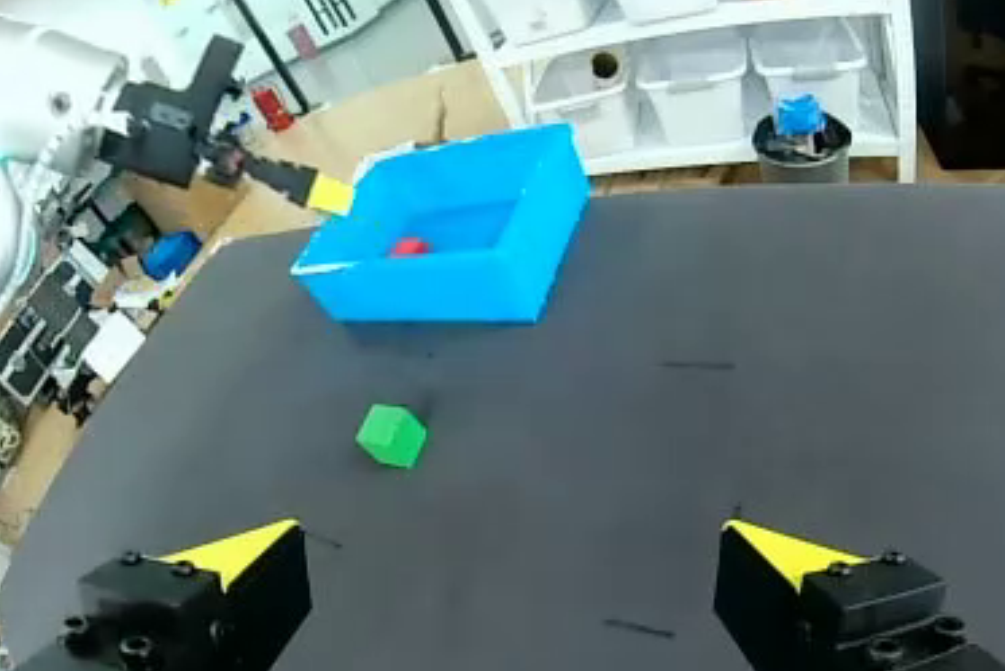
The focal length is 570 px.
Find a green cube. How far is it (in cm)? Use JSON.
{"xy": [392, 432], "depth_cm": 35.6}
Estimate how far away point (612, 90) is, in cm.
143.6
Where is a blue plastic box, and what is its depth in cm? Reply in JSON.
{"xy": [494, 203], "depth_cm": 54.4}
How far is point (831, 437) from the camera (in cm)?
27.0
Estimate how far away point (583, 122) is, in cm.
157.0
